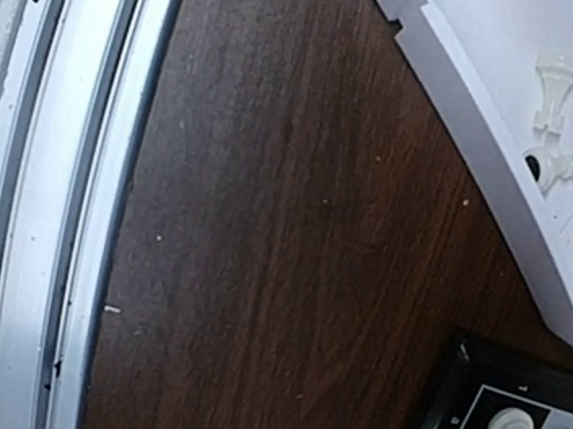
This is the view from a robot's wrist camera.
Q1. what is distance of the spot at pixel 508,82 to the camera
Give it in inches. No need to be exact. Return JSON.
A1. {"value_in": 7}

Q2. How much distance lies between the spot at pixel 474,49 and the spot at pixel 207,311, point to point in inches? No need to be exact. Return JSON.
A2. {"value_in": 5}

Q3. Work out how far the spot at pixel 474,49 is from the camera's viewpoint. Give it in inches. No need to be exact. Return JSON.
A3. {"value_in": 7}

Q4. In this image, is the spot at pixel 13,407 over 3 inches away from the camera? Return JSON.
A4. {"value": true}

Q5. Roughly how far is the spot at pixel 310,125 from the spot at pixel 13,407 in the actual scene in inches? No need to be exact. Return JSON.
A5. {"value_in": 6}

